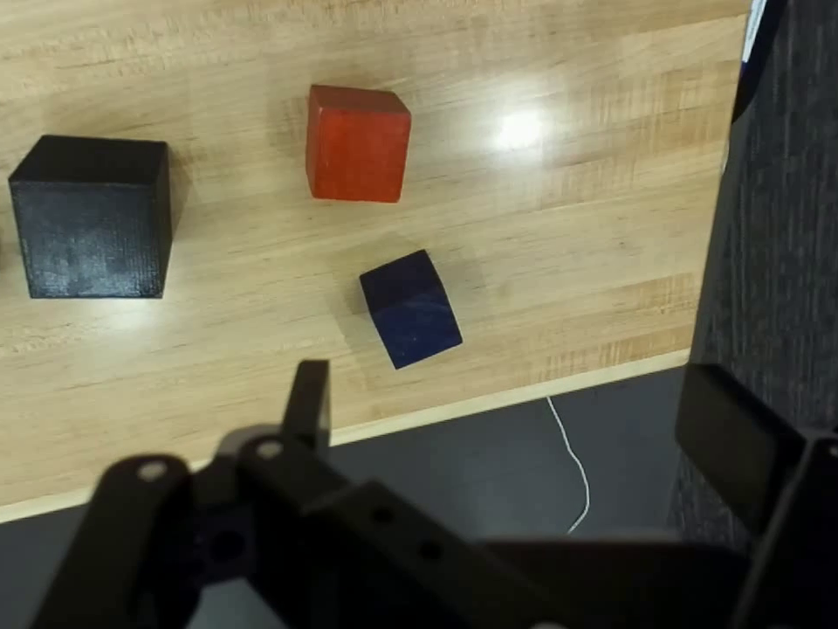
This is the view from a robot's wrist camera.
If the larger black cube seen at (92, 228) were nudged away from the picture's centre line, which way would it travel, right or left? Answer: left
As a shutter curtain closes across the frame starting from the left, which is hidden last, the larger black cube seen at (92, 228) or the dark blue cube seen at (411, 309)? Answer: the dark blue cube
